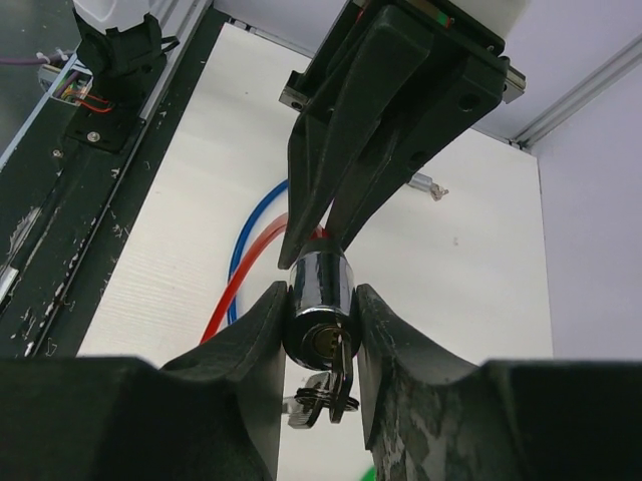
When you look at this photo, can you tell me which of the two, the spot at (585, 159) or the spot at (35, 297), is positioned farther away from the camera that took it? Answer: The spot at (585, 159)
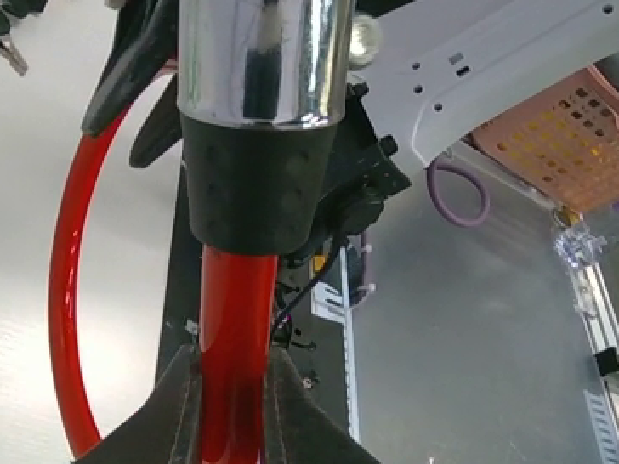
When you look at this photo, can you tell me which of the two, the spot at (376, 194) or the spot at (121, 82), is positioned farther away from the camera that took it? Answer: The spot at (376, 194)
